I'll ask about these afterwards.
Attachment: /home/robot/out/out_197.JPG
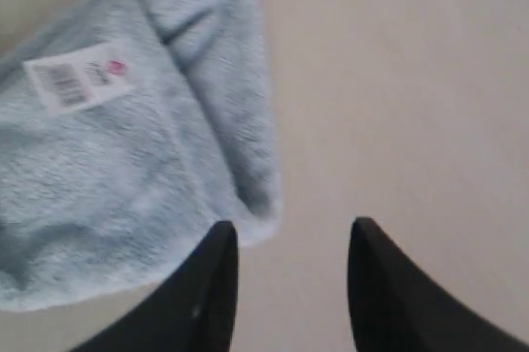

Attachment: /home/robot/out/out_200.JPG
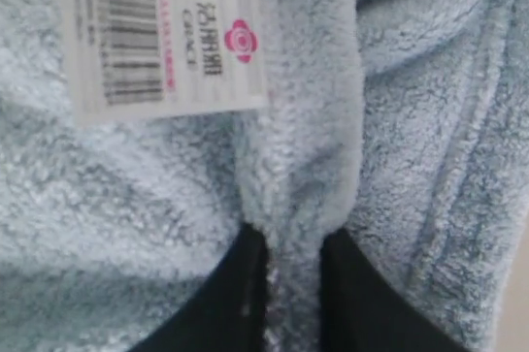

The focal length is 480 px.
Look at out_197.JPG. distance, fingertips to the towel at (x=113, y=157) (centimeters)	14
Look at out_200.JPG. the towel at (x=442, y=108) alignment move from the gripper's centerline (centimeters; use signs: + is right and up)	(4, 3)
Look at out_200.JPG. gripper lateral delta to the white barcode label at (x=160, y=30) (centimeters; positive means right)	-3
